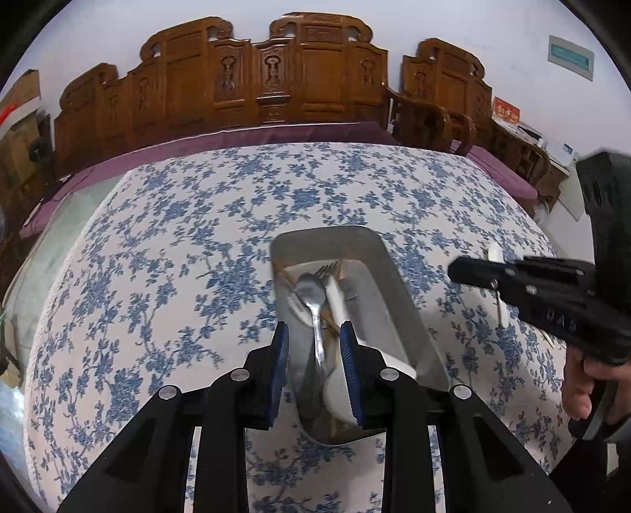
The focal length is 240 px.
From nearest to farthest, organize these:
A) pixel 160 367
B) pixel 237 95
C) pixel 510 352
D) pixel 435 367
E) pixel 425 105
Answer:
1. pixel 435 367
2. pixel 160 367
3. pixel 510 352
4. pixel 425 105
5. pixel 237 95

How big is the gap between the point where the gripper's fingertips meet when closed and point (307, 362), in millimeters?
102

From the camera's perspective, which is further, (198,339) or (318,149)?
(318,149)

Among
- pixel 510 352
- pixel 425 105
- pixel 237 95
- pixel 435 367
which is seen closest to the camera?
pixel 435 367

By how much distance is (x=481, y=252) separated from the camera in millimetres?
339

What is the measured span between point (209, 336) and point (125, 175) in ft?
1.919

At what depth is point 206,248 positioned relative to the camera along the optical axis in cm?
31.0

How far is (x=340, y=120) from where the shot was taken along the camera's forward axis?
107.8 centimetres

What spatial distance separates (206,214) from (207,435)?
37.0cm

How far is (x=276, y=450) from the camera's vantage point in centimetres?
16.4

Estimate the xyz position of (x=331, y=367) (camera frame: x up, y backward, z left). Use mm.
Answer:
(-90, -207, -15)

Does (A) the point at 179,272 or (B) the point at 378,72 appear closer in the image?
(A) the point at 179,272

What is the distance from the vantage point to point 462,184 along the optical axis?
1.644 ft

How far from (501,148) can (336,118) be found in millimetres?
1079

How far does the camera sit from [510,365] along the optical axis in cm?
21.1

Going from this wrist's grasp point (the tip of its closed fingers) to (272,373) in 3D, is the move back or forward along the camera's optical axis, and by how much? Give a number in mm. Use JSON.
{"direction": "back", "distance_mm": 45}

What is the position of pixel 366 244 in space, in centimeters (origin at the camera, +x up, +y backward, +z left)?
(2.8, -28.2, -6.1)

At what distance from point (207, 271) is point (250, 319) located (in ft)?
0.308

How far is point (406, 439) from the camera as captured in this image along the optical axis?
0.051 metres

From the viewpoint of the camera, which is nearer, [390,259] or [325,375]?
[325,375]

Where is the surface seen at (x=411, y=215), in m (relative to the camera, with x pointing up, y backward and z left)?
(0.091, -0.388, -0.166)

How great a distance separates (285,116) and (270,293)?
1.095 m

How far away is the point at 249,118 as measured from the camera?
3.295 feet

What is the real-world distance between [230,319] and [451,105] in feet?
5.271

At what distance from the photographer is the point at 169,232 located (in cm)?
33.1

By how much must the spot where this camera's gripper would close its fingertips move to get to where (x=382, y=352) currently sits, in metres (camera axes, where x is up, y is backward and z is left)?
(-0.045, -0.083, -0.064)

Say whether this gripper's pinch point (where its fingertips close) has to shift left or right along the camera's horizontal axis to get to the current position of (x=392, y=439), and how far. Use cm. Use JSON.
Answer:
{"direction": "right", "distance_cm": 2.2}
